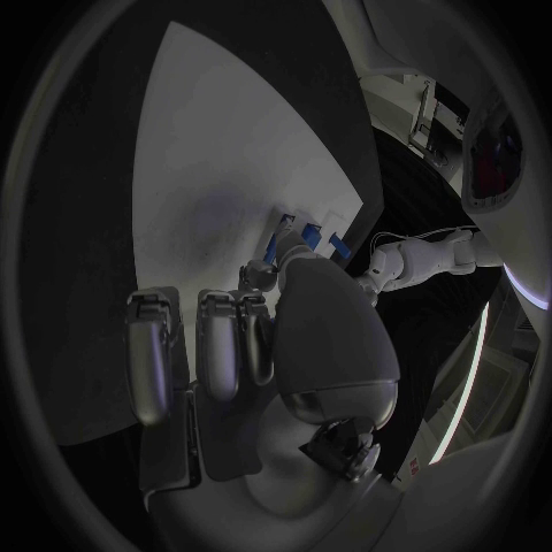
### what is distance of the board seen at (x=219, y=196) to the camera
10cm

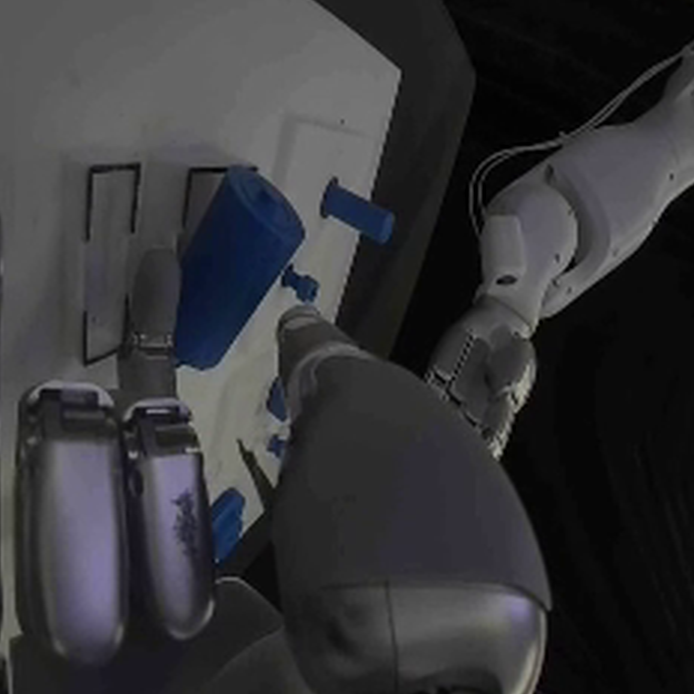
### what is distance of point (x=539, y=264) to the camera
39cm

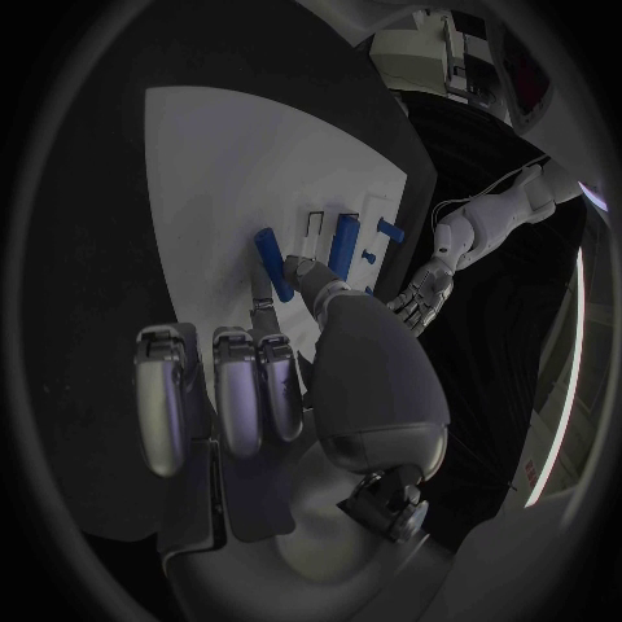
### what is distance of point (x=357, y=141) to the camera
16cm

